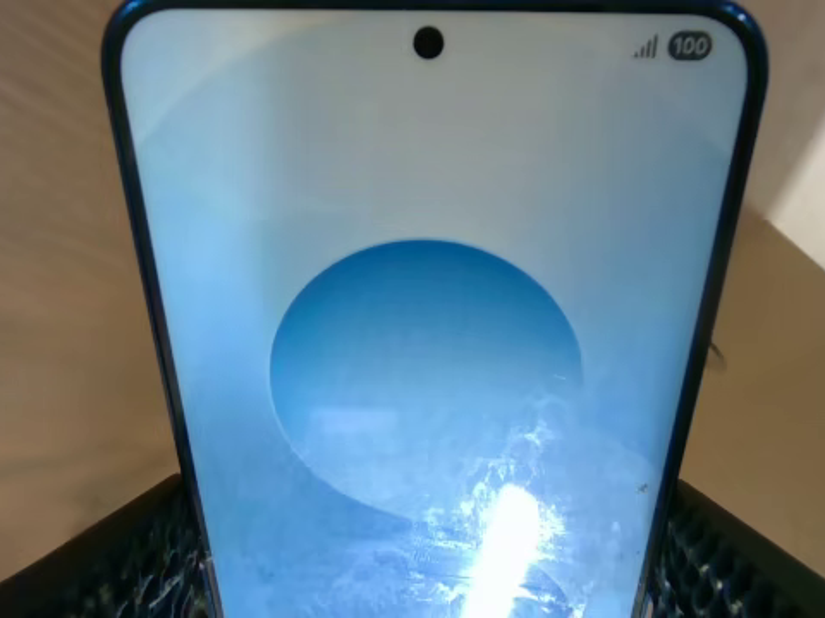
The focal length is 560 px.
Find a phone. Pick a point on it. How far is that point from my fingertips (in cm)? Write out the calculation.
Where the fingertips would meet: pixel (427, 506), depth ~ 9.5 cm
Phone: pixel (433, 174), depth ~ 6.7 cm
Ahead = object depth - fingertip depth = 6.7 - 9.5 = -2.8 cm
Right of the fingertips ~ 0.1 cm
Down from the fingertips ~ -5.0 cm
Total distance = sqrt(ahead**2 + right**2 + down**2) = sqrt((-2.8)**2 + 0.1**2 + (-5.0)**2) = 5.7 cm
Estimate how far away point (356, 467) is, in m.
0.084
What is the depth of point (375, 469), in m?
0.084
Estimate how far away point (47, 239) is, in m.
0.150
